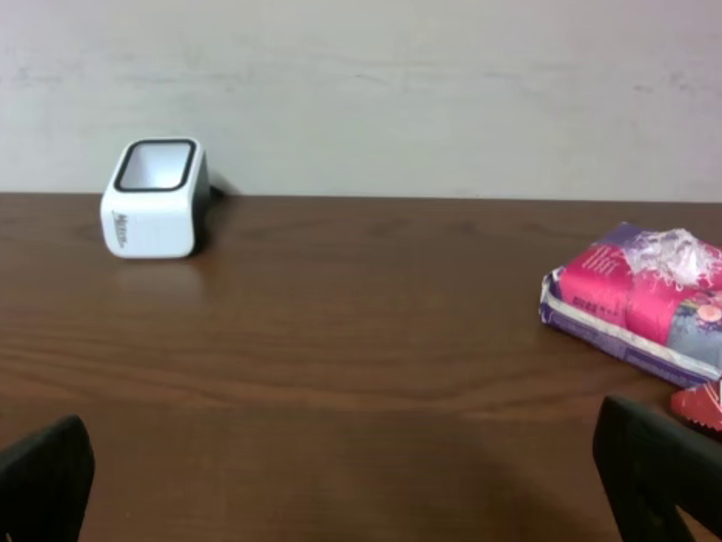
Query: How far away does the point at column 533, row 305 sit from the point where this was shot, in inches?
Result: 16.7
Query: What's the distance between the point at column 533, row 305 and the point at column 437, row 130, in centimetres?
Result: 25.0
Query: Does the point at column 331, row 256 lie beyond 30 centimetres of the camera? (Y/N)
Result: Y
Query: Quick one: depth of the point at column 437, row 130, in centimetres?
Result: 57.7
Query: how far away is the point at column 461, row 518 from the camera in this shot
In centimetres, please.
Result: 25.9
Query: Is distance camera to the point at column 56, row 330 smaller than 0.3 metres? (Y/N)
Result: N
